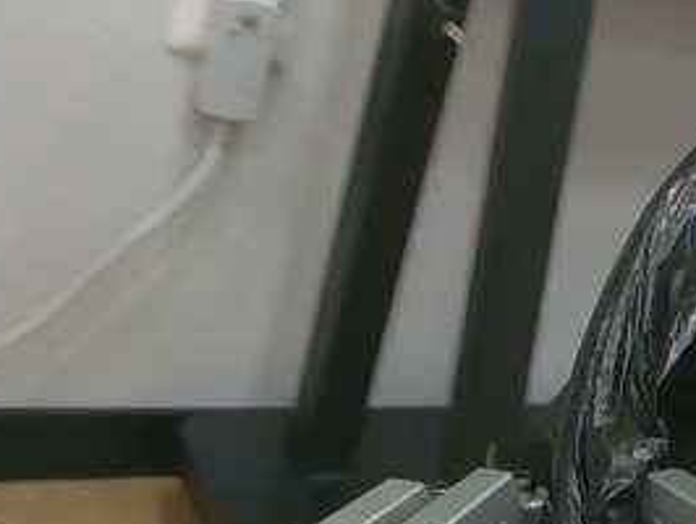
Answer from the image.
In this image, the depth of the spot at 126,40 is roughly 73.0 centimetres.
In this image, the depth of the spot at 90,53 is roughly 72.6 centimetres.
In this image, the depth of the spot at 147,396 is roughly 85.0 centimetres.
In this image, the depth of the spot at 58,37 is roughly 71.6 centimetres.
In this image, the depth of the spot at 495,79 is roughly 82.4 centimetres.
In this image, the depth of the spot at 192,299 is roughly 82.7 centimetres.
